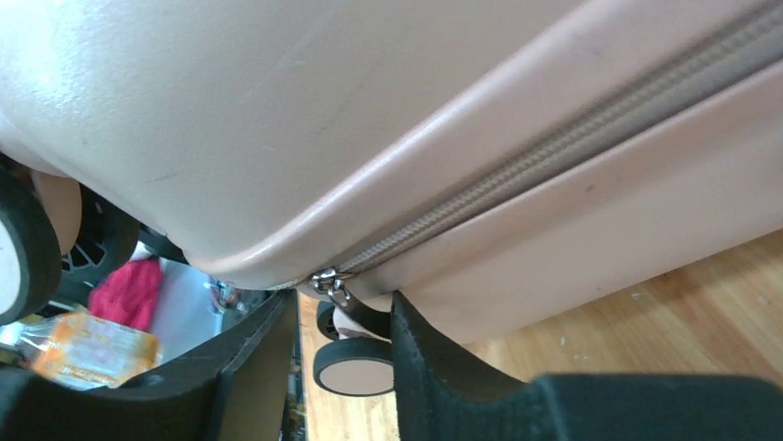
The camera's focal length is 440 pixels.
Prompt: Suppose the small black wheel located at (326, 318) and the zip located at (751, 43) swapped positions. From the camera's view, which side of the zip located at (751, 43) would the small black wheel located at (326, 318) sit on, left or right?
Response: right

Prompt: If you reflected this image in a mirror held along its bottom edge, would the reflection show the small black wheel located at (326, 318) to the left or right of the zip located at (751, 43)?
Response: left

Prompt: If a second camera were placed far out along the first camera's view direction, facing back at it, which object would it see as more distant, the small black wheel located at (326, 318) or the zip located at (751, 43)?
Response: the zip

